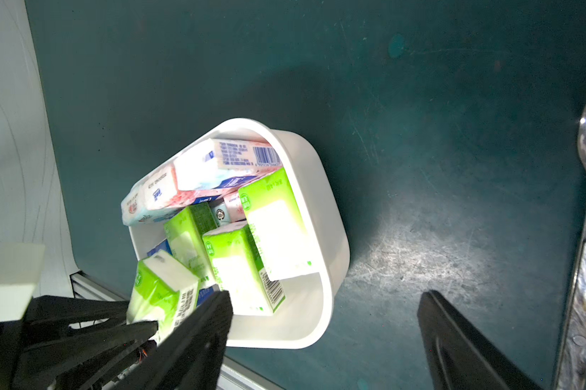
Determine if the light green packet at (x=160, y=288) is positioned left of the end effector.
yep
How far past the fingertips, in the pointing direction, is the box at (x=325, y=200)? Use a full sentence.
Moving straight along its axis, the tool tip reaches the level of the box at (x=325, y=200) after 100 mm.
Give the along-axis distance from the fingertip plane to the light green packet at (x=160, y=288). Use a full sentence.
The approach depth from the fingertips to the light green packet at (x=160, y=288) is about 81 mm.
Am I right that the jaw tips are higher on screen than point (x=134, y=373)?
Yep.
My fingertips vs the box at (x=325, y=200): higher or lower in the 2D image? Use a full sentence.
In the 2D image, the fingertips appear lower than the box at (x=325, y=200).
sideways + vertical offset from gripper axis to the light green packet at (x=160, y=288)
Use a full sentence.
Aligning the claw with the light green packet at (x=160, y=288) in the end effector's frame takes 140 mm left and 88 mm down.
